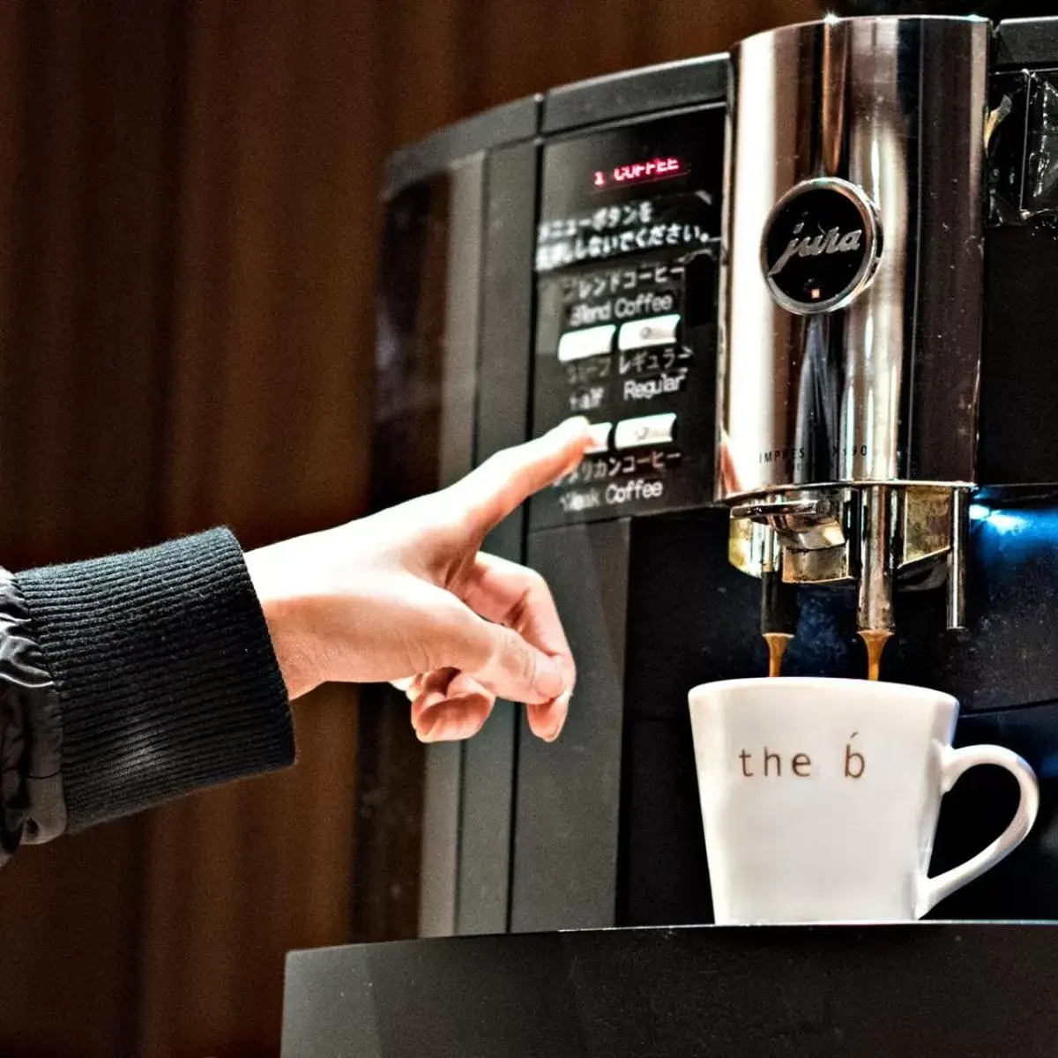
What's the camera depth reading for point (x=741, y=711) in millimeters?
1086 millimeters
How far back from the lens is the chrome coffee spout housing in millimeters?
1131 millimeters
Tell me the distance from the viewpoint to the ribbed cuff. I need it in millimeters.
1081 millimeters
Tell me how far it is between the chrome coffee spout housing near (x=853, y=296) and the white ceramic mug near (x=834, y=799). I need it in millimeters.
178 millimeters
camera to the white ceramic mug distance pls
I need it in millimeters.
1075 millimeters
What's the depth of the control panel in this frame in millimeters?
1232 millimeters
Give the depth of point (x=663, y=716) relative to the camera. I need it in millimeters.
1225 millimeters
